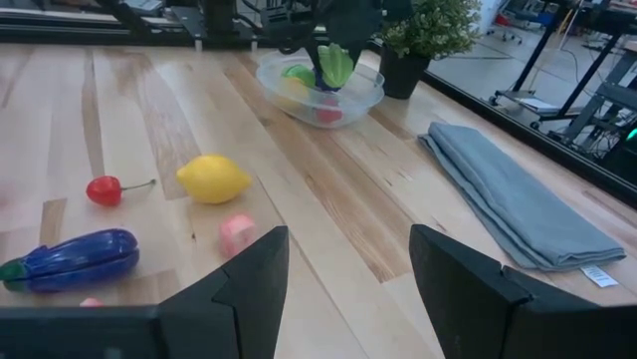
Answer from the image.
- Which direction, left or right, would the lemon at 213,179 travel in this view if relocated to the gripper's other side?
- Right
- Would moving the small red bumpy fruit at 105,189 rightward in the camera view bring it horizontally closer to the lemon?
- Yes
